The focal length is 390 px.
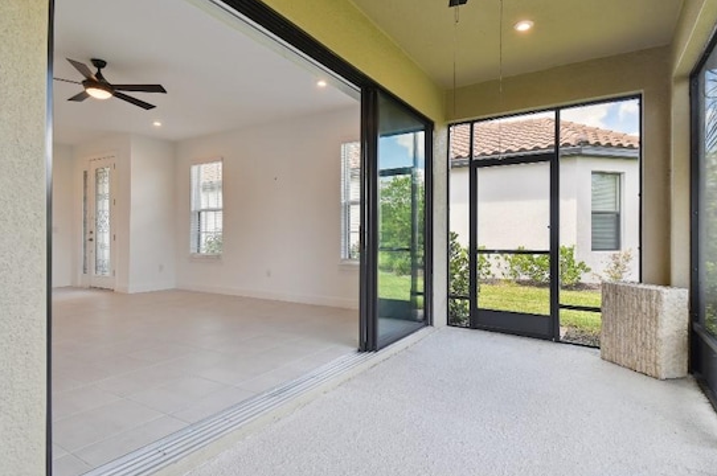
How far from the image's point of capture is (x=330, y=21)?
2.84m

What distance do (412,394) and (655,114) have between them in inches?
133

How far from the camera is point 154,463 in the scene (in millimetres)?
1858

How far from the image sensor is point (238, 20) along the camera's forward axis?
2.49 m

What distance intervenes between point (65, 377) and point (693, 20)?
5069 millimetres

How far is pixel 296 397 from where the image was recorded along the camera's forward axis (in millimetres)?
2579

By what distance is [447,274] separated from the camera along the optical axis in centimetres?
482

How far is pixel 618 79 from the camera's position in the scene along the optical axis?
3.69 meters

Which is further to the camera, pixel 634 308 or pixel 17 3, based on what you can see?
pixel 634 308

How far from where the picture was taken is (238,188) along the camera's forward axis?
276 inches

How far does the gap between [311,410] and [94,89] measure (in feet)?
13.4

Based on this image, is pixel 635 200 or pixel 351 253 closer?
pixel 635 200

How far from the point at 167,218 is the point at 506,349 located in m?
6.79

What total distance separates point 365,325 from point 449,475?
6.01 feet

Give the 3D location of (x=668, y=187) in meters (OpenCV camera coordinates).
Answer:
(2.84, -0.47, 3.42)

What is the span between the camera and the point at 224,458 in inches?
78.5

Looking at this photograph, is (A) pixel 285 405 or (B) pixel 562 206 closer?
(A) pixel 285 405

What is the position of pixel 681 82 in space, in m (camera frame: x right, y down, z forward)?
(2.80, -1.34, 3.23)

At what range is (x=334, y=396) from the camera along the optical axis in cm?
273

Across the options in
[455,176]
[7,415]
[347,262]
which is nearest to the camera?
[7,415]

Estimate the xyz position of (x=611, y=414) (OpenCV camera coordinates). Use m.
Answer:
(1.59, 1.11, 2.37)

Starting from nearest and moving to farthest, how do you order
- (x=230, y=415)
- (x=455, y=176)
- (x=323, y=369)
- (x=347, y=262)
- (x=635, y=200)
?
(x=230, y=415), (x=323, y=369), (x=635, y=200), (x=455, y=176), (x=347, y=262)

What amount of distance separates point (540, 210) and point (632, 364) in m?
1.75
